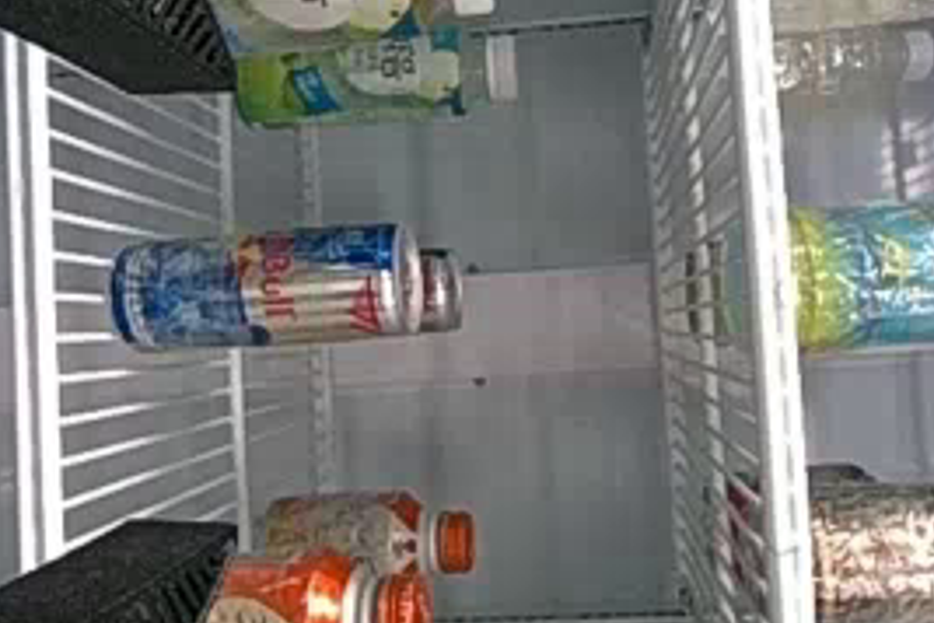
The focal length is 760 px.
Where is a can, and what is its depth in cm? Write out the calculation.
Location: (306, 285)
Edge pixels: (261, 235), (268, 343)
Size in pixels = √((268 - 261)² + (343 - 235)²) = 108 px
Real size ≈ 4.8 cm
Depth = focal length · real size / size in pixels = 760 · 4.8 / 108 = 33.8 cm
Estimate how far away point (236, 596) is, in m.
0.324
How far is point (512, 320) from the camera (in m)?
0.610
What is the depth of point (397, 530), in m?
0.459
